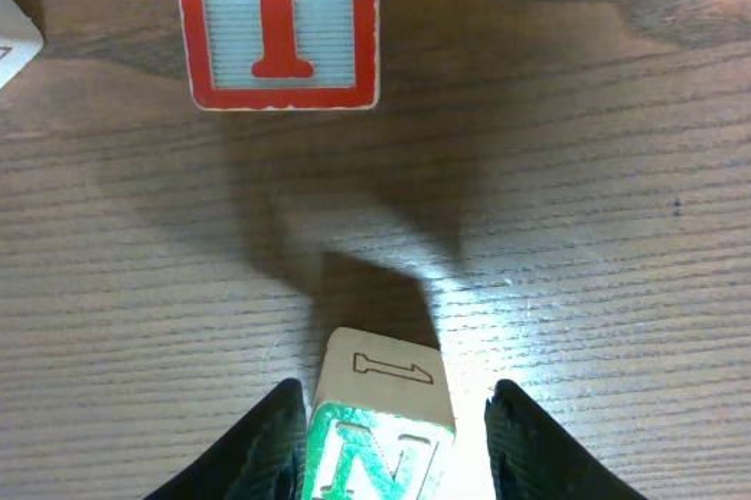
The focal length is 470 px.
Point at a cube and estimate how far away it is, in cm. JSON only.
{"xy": [381, 427], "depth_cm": 9.1}
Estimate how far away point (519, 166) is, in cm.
10.9
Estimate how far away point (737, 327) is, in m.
0.12
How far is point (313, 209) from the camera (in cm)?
11.1
